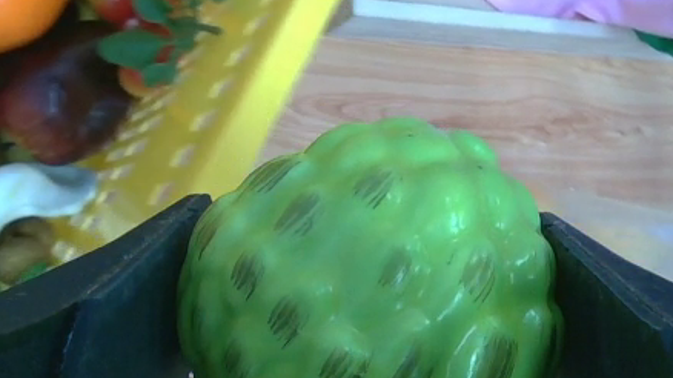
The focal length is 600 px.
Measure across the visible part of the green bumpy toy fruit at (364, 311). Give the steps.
Real size ≈ 7.2 cm
Endpoints: (177, 311), (560, 311)
Size in the image = 560 - 177 = 383 px
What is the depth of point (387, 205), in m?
0.104
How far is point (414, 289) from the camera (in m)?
0.098
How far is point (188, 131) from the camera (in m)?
0.232
